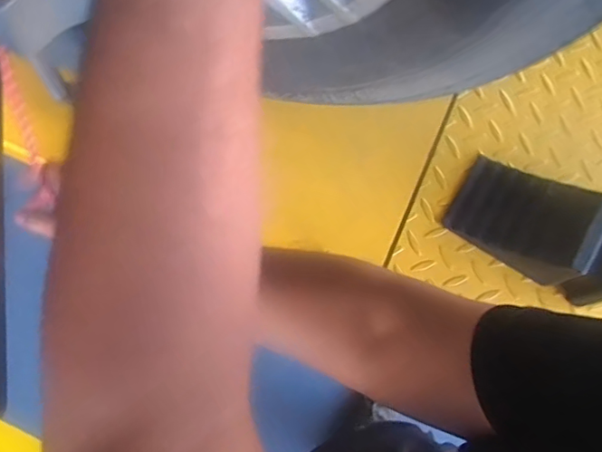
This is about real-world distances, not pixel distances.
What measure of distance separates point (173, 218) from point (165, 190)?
0.010m

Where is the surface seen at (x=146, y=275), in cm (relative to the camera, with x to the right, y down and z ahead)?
(-5.4, 1.7, 18.4)

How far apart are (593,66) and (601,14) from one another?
1.276 ft

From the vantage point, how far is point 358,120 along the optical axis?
64.2 centimetres

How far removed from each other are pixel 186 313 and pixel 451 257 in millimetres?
463

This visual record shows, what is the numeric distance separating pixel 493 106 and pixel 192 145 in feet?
1.811

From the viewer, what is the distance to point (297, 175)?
59.6cm

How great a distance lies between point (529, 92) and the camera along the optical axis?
2.181 ft

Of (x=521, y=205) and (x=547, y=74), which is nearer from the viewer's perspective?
(x=521, y=205)

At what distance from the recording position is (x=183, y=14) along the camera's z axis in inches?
6.87

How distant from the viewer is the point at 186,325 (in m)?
0.191

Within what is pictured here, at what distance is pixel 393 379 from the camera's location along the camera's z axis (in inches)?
14.97

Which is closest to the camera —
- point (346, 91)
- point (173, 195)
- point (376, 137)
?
point (173, 195)

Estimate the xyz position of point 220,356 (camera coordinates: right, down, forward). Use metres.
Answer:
(-0.032, 0.051, 0.207)

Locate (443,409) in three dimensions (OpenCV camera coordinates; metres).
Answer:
(0.091, 0.119, 0.354)

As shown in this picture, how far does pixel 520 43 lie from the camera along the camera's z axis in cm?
36.9

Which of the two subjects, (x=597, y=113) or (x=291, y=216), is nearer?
(x=291, y=216)

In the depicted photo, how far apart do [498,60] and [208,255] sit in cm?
29.0

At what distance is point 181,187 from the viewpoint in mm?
185

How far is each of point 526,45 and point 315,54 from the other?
0.170 m

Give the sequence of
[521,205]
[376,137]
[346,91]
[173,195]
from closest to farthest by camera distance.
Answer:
1. [173,195]
2. [346,91]
3. [521,205]
4. [376,137]

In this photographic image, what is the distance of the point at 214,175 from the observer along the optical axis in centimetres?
19.2

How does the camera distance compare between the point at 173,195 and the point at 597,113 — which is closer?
the point at 173,195
